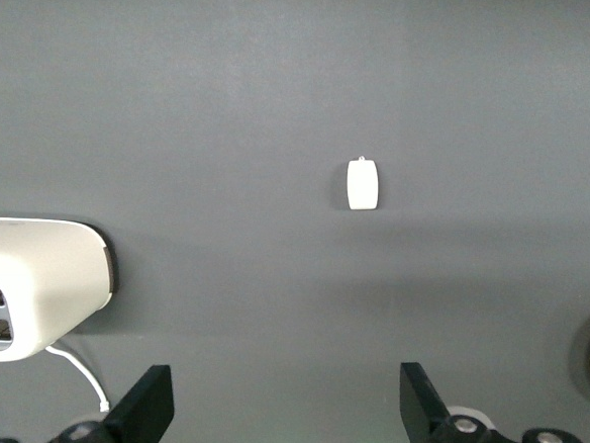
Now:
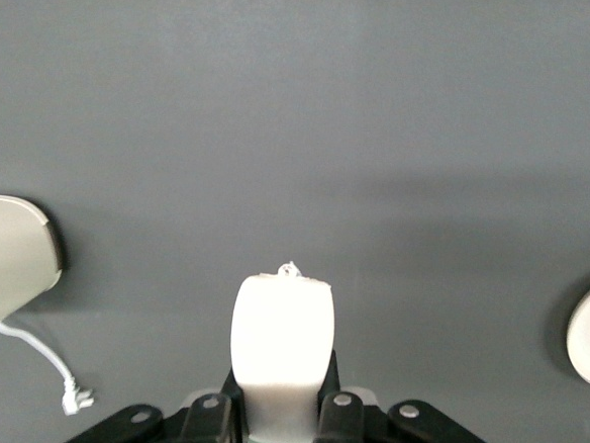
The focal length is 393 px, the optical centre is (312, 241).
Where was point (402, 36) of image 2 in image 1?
[440, 89]
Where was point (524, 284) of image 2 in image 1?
[549, 312]
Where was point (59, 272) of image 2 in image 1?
[110, 294]
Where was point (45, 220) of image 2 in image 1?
[104, 245]
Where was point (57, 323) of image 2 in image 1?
[99, 344]
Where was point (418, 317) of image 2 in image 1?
[449, 343]
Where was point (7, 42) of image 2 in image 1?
[91, 86]
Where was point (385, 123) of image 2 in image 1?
[423, 163]
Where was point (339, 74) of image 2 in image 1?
[384, 119]
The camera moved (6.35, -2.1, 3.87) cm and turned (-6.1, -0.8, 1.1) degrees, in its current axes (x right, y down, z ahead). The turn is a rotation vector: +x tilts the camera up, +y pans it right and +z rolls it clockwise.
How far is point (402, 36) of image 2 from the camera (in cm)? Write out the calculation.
Match in image 1: (440, 89)
Lens distortion: small
Corrected for the turn = (440, 89) rotated by (6.1, 0.8, -1.1) degrees = (449, 35)
Parallax in x = 449 - 402 = 47 px
Pixels from centre = 449 - 312 = 137 px
Depth = (focal length * move right - pixels from centre * move ahead) / parallax = (393 * 6.35 - 137 * 3.87) / 47 = (2495.55 - 530.19) / 47 = 1965.36 / 47 = 41.8 cm
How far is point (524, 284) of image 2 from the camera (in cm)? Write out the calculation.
Match in image 1: (549, 312)
Lens distortion: small
Corrected for the turn = (549, 312) rotated by (6.1, 0.8, -1.1) degrees = (554, 265)
Parallax in x = 554 - 524 = 30 px
Pixels from centre = 554 - 312 = 242 px
Depth = (focal length * move right - pixels from centre * move ahead) / parallax = (393 * 6.35 - 242 * 3.87) / 30 = (2495.55 - 936.54) / 30 = 1559.01 / 30 = 52.0 cm
